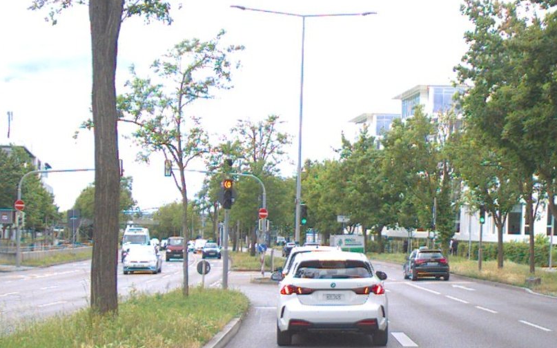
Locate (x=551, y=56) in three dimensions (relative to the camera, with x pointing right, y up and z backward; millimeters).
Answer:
(7009, 2884, -28431)

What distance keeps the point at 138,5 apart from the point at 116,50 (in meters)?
1.42

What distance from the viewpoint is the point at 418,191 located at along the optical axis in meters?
76.6

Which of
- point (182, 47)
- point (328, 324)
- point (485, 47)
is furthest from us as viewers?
point (485, 47)

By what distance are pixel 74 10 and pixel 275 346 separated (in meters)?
6.21

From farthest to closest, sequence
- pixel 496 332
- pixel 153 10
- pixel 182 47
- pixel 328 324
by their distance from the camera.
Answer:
pixel 182 47 > pixel 496 332 > pixel 153 10 > pixel 328 324

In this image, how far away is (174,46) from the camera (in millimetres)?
27578

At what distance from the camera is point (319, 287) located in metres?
17.3

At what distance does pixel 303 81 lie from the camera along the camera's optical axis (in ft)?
165

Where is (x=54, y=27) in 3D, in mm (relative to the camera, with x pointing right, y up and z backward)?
(-3659, 2263, -18844)

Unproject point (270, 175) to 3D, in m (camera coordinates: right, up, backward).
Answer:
(-0.57, -0.07, -77.30)

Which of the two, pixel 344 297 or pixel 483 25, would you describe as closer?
pixel 344 297

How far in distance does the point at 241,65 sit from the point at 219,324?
409 inches

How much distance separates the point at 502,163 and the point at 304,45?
10.1 m

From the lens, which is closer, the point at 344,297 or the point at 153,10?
the point at 344,297

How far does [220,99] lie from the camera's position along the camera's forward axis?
2795 centimetres

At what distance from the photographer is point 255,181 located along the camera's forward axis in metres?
76.2

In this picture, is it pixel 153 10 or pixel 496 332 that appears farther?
pixel 496 332

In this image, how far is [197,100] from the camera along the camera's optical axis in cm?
2777

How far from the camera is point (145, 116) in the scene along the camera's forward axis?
27688mm

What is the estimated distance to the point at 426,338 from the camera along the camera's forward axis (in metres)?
19.0

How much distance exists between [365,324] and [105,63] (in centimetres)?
554

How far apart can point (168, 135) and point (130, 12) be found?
28.5ft
